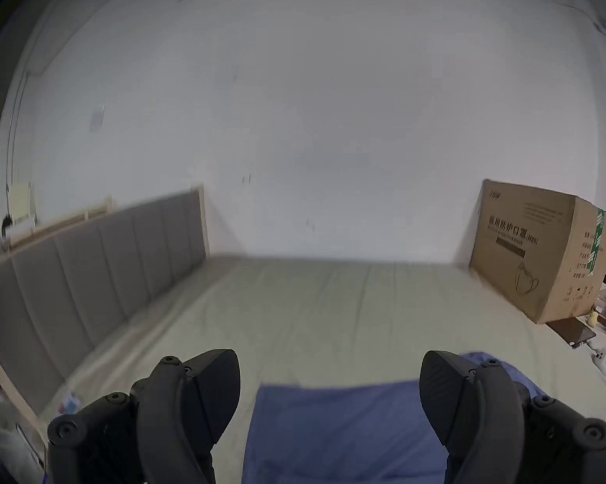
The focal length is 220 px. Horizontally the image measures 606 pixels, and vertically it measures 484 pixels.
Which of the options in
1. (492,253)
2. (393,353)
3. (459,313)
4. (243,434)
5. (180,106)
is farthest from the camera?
(180,106)

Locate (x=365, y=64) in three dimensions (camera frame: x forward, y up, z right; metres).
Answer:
(0.822, 0.872, 0.269)

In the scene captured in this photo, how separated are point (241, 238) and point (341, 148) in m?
0.690

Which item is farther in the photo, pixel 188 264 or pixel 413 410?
pixel 188 264

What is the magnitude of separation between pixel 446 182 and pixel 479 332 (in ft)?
2.486

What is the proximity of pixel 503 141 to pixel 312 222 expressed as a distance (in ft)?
3.864

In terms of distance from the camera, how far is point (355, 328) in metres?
0.591

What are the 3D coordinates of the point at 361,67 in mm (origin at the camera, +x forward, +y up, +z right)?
(830, 852, 248)

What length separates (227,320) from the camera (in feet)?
2.081

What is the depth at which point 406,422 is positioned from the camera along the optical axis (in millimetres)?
293

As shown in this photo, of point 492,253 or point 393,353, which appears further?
point 492,253

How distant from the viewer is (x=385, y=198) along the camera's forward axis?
101.4 centimetres

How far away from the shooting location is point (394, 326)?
0.587 metres

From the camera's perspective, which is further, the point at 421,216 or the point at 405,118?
the point at 421,216

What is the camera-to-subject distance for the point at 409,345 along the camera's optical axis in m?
0.504

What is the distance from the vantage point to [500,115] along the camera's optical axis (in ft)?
2.448

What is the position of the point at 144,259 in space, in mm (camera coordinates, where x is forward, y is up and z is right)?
(701, -56, -596)

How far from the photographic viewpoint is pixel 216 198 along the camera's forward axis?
1.136 metres

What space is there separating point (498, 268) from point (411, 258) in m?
0.465

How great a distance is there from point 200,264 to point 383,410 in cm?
103.5

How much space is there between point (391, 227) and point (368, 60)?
0.870 meters

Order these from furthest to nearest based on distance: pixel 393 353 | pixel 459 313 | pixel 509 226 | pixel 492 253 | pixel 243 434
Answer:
pixel 492 253 > pixel 509 226 > pixel 459 313 > pixel 393 353 > pixel 243 434

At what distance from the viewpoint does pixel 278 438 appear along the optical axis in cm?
29.0
